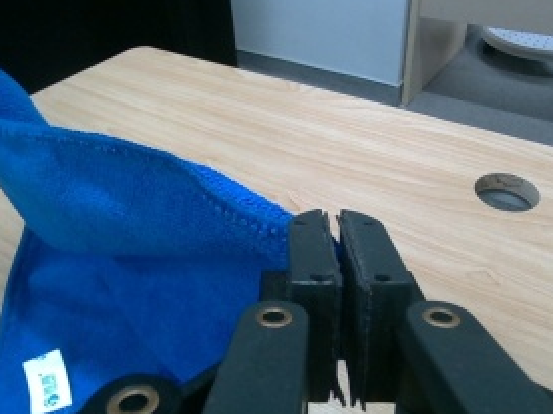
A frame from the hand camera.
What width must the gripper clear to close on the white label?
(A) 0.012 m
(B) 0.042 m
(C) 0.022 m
C
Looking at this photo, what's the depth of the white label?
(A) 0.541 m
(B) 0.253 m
B
